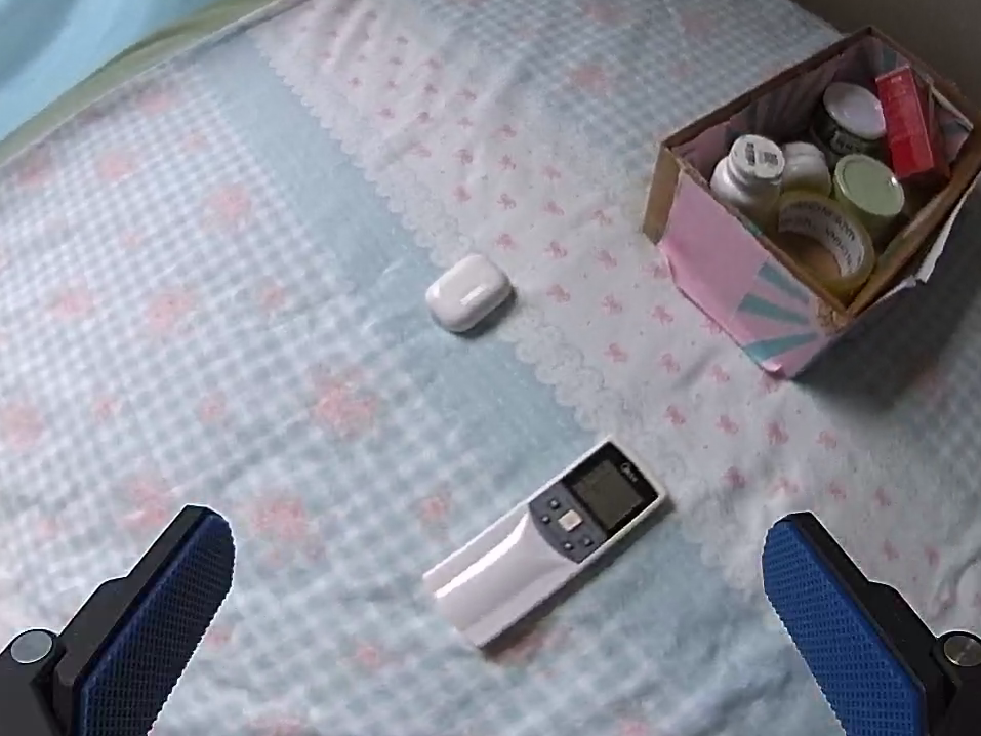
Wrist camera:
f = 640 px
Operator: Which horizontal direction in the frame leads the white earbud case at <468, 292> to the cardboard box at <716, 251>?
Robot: right
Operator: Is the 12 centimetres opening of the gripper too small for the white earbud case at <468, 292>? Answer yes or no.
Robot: no
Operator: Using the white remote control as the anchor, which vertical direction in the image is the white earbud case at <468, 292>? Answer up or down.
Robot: up
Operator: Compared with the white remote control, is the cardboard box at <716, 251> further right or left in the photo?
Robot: right
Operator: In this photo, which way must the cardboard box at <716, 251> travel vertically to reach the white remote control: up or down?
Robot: down
